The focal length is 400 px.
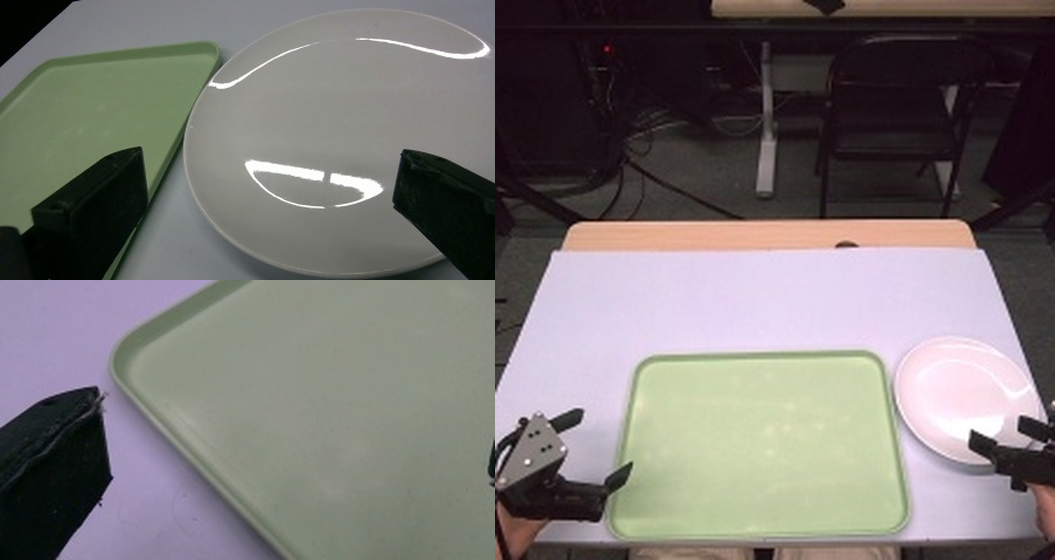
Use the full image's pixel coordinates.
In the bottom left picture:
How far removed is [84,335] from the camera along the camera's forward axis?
27.5cm

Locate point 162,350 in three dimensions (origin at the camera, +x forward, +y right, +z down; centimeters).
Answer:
(25.1, -5.3, -4.4)

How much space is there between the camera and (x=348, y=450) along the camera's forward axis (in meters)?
0.189

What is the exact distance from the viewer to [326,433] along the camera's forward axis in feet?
0.645

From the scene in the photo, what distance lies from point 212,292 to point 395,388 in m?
0.142

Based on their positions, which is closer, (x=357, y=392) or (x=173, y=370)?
(x=357, y=392)

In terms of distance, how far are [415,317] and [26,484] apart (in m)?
0.236

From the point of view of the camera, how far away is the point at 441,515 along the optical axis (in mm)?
164

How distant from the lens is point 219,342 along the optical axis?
248 millimetres

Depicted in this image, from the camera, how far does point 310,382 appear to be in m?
0.218

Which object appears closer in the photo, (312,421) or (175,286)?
(312,421)

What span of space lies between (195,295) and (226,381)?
3.03 inches

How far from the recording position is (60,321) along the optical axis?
0.947ft

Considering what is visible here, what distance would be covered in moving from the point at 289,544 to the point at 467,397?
12.0cm

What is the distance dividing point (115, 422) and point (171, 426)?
0.035 metres

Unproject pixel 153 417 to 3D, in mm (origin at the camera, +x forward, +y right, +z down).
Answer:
(208, -48, -2)

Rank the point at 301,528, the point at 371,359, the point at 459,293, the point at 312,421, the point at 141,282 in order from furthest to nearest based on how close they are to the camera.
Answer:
the point at 141,282, the point at 459,293, the point at 371,359, the point at 312,421, the point at 301,528

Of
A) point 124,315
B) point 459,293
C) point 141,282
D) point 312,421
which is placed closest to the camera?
point 312,421

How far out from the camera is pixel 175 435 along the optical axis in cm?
20.8

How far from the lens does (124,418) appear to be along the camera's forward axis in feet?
0.735

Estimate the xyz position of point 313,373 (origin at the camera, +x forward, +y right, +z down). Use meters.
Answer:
(0.222, 0.038, -0.026)

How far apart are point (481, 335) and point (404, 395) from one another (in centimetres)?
6.9

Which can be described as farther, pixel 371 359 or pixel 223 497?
pixel 371 359
